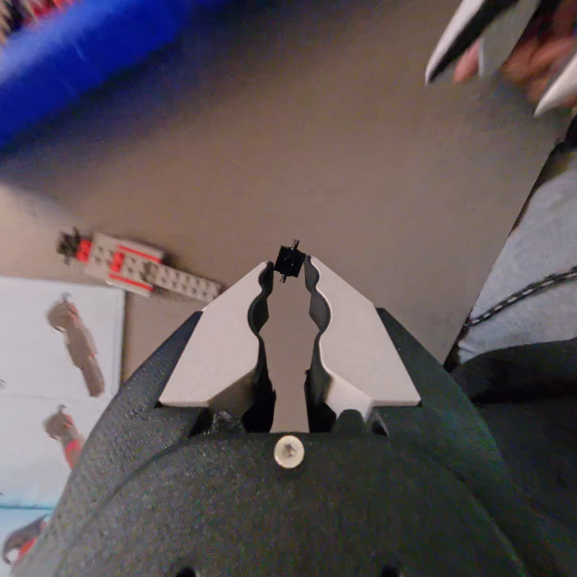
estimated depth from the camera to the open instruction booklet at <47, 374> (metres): 0.195
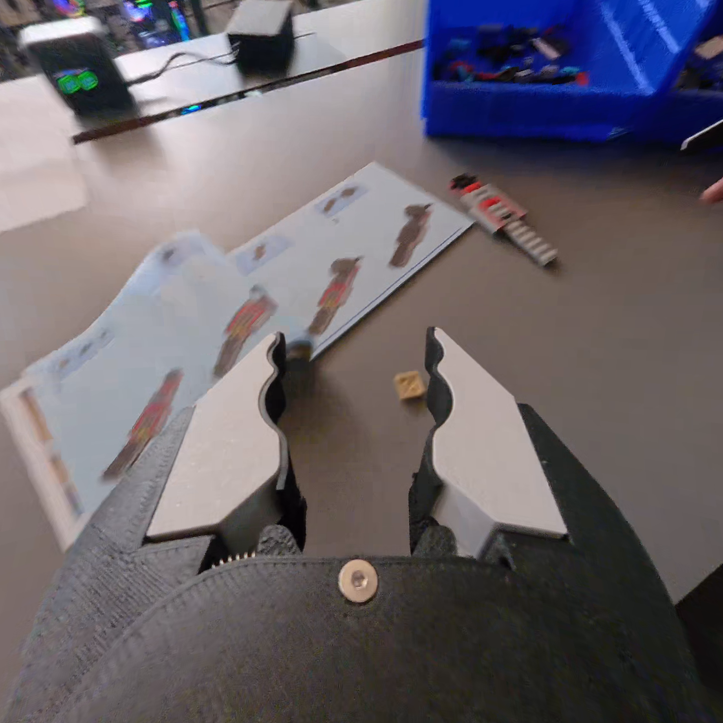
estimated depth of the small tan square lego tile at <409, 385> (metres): 0.216
